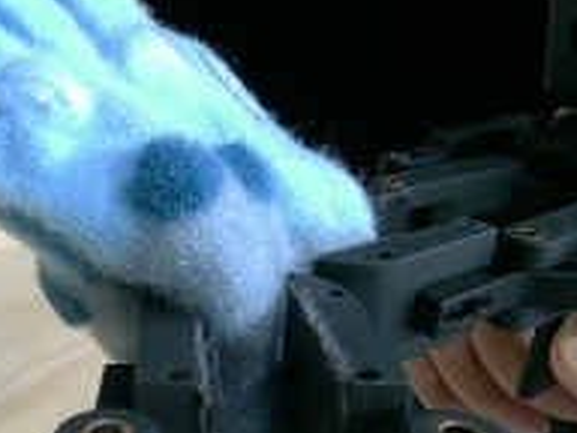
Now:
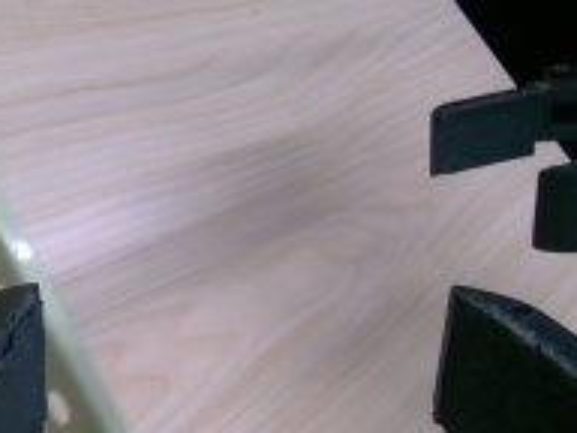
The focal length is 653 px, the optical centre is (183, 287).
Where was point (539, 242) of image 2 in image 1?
moved
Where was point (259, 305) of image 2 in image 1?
[6, 350]
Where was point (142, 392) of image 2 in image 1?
out of view
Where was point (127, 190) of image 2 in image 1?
out of view
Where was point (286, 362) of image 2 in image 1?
[33, 409]
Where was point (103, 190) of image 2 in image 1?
out of view
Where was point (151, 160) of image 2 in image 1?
out of view
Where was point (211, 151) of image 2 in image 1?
out of view
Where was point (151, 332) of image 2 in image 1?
out of view
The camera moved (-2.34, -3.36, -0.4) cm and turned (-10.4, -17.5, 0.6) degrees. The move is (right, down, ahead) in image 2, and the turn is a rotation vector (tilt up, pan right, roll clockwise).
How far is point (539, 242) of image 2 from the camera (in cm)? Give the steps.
Match in image 1: it moved, so can't triangulate
Estimated depth ≈ 17.6 cm
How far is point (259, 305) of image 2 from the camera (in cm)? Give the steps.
Match in image 1: (6, 350)
Lens distortion: small
With the camera's turn undone = (6, 350) rotated by (10.4, 17.5, -0.6) degrees = (210, 231)
Parallax in y = 231 - 305 = -74 px
Pixels from centre = 231 - 287 = -56 px
Depth = (focal length × move down - pixels from centre × move ahead) / parallax = (653 × (-3.36) - (-56) × (-0.4)) / (-74) = (-2194.08 - 22.4) / (-74) = -2216.48 / (-74) = 30.0 cm
